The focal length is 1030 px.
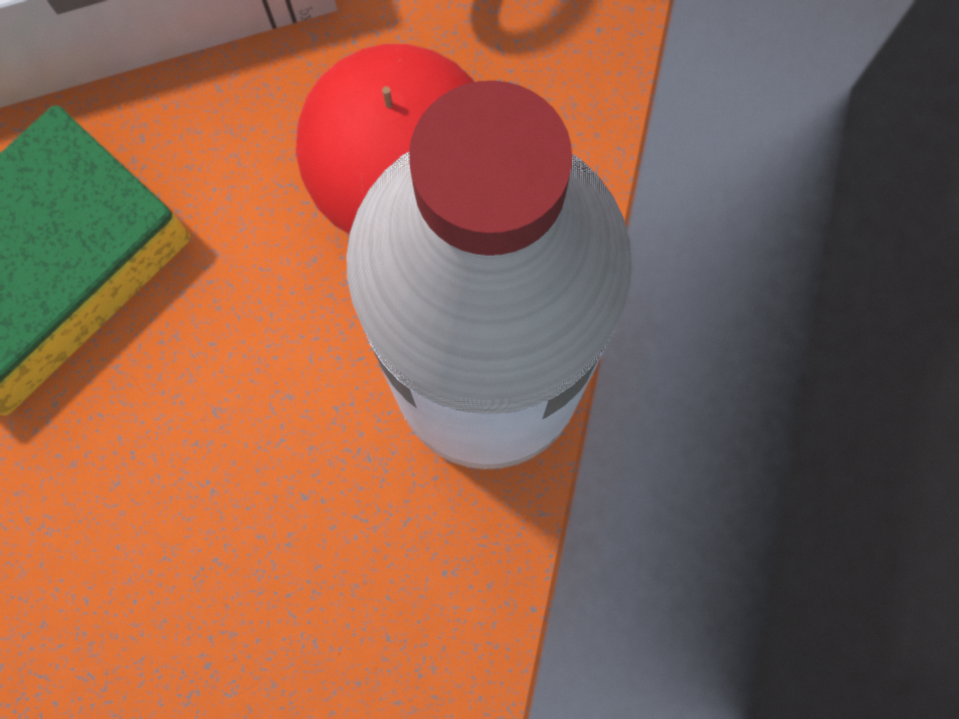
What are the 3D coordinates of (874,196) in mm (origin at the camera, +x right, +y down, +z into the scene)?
(457, -189, 1187)

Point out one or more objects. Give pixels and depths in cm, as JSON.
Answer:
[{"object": "bottle", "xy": [488, 296], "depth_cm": 21.4}]

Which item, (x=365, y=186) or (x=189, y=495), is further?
(x=189, y=495)

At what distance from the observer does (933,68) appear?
107.7 cm

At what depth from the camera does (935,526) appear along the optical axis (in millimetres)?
826

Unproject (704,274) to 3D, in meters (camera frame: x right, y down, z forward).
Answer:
(0.296, -0.112, 1.351)

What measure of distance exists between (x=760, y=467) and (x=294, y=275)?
101.1 centimetres

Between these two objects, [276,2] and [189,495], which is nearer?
[189,495]

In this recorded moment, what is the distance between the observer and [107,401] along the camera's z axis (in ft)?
1.252

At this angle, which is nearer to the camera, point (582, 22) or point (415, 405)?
point (415, 405)

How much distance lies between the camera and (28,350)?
35.7 centimetres

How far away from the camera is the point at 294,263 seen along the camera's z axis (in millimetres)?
393

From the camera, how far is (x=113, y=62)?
1.320 feet

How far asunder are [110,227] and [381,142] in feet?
0.349

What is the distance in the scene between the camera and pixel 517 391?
239 mm

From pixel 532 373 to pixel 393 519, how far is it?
0.504 feet

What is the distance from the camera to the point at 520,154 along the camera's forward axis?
18.8 cm

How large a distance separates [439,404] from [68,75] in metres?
0.240
